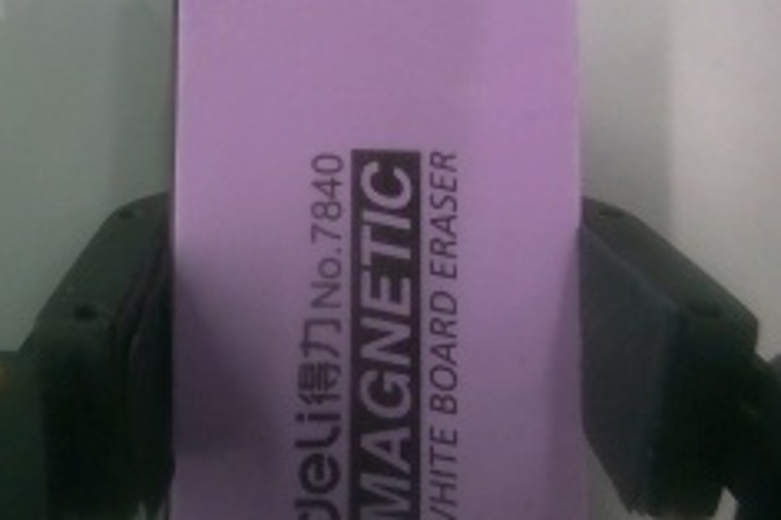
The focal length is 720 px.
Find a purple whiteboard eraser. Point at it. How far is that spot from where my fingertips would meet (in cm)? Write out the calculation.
Where the fingertips would meet: at (356, 250), depth ≈ 11.4 cm
Purple whiteboard eraser: at (378, 478), depth ≈ 7.9 cm
Ahead = object depth − fingertip depth = 7.9 − 11.4 = -3.5 cm
Right of the fingertips ≈ 0.0 cm
Down from the fingertips ≈ 2.3 cm
Distance = √(ahead² + right² + down²) = √((-3.5)² + 0.0² + 2.3²) = 4.2 cm
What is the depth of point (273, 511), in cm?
7.8
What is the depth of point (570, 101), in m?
0.09
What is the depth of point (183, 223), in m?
0.08
